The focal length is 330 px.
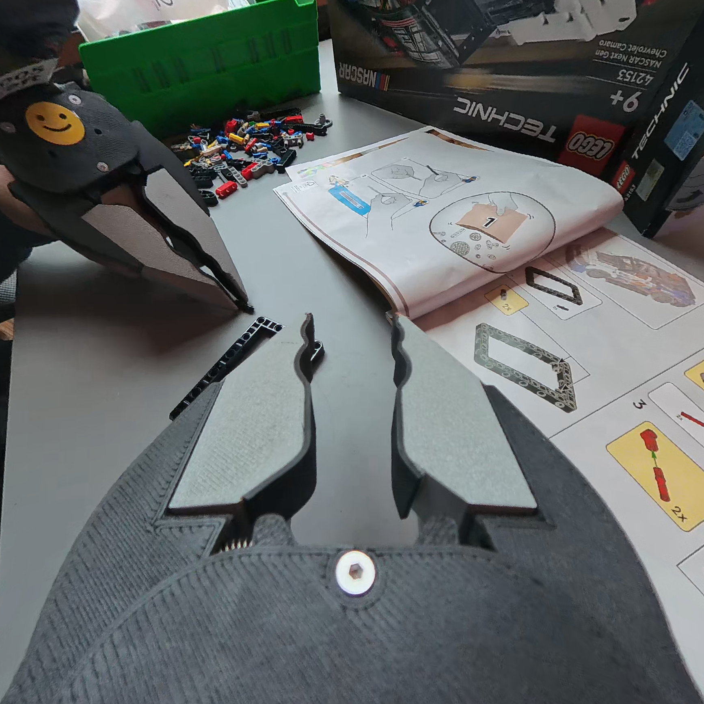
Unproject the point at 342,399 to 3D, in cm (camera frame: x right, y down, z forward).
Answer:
(-0.5, 2.9, 19.9)

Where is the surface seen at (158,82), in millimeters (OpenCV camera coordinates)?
(-231, -322, 390)

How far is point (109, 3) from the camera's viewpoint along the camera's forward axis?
0.386 m

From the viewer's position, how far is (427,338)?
0.116 metres

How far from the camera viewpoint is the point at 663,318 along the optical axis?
0.664 feet

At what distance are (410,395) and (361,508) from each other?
0.100m

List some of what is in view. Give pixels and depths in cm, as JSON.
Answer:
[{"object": "green bin", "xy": [200, 59], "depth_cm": 39.0}, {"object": "open instruction booklet", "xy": [449, 219], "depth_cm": 24.0}]

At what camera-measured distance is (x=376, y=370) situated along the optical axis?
8.21 inches

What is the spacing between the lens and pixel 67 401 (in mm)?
218

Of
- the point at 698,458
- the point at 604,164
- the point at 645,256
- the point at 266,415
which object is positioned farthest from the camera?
the point at 604,164

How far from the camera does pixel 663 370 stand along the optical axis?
18.3 cm

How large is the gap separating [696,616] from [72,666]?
0.658 ft

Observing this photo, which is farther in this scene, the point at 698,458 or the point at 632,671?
the point at 698,458

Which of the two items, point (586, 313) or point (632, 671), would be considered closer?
point (632, 671)

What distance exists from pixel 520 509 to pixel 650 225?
0.973 feet

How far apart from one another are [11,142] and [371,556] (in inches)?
10.59

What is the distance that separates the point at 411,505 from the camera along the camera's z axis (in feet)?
0.258

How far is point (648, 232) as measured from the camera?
0.250 metres
